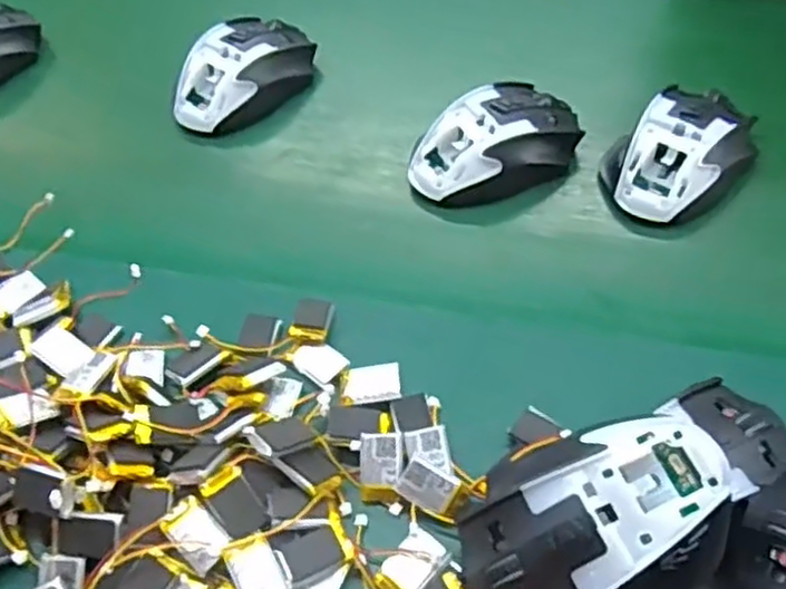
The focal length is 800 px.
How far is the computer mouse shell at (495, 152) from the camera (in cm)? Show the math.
Endpoints: (407, 180), (576, 113)
Real size ~ 11.7 cm
Size in pixels = sqrt((576 - 407)**2 + (180 - 113)**2) = 182 px
Depth = focal length * real size / size in pixels = 800 * 11.7 / 182 = 51.4 cm
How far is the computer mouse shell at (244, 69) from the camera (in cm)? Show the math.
Endpoints: (175, 123), (303, 32)
Real size ~ 11.3 cm
Size in pixels = sqrt((303 - 175)**2 + (123 - 32)**2) = 157 px
Depth = focal length * real size / size in pixels = 800 * 11.3 / 157 = 57.6 cm
